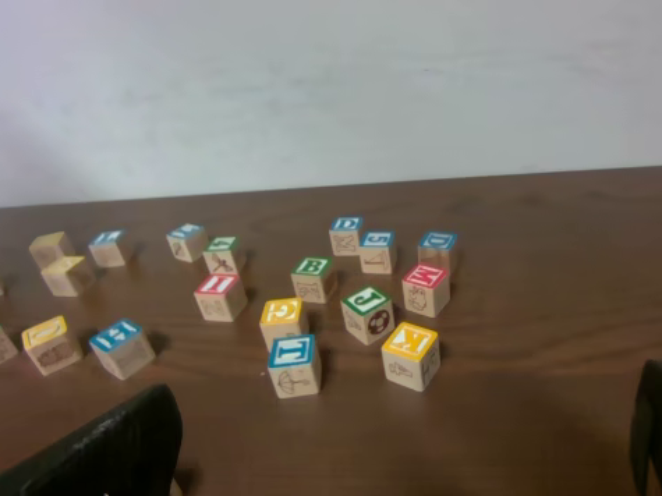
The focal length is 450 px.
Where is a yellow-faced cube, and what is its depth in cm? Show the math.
Position in the image: (53, 347)
Opposite edges: (40, 324), (62, 367)
Size in pixels = sqrt((62 - 40)**2 + (367 - 324)**2) = 48 px
Physical size ~ 4.0 cm
Depth = focal length * physical size / size in pixels = 450 * 4.0 / 48 = 37.5 cm
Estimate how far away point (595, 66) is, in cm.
53.4
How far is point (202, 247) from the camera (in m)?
0.501
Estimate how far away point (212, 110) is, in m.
0.598
